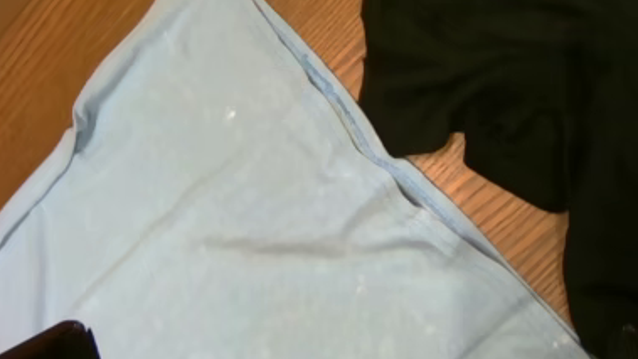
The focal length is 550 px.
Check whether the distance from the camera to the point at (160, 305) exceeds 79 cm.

no

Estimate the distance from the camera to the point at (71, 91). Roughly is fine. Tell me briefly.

Its depth is about 48 cm.

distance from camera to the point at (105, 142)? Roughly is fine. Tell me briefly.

46 cm, roughly.

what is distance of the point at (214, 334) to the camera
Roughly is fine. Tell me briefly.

Looks like 43 cm.

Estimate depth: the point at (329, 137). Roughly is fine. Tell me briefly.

Depth: 41 cm.

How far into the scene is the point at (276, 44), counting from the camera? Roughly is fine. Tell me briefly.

42 cm, roughly.

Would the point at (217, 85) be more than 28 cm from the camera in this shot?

yes

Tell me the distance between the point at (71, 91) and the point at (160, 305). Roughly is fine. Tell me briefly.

Around 20 cm, point to point.

